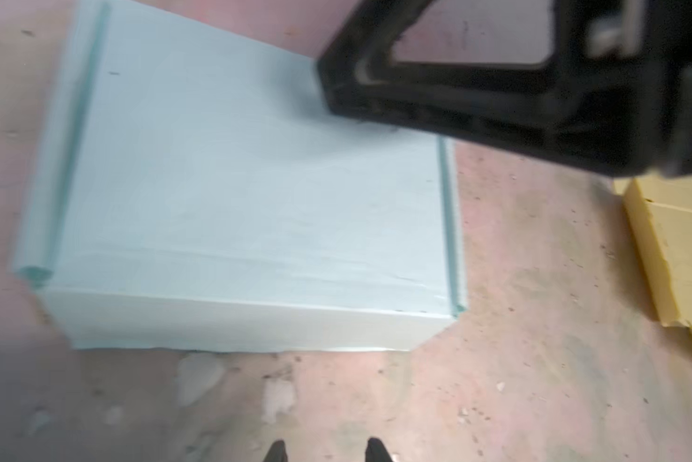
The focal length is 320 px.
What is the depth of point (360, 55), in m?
0.085
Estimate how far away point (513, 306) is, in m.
0.199
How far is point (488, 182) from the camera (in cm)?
21.8
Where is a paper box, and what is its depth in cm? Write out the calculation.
Pixel: (257, 197)
Endpoints: (36, 155), (460, 268)
Apparent span = √((460 - 36)² + (268 - 155)²) = 439 px
True span ≈ 15.5 cm
Depth = focal length × true span / apparent span = 320 × 15.5 / 439 = 11.3 cm
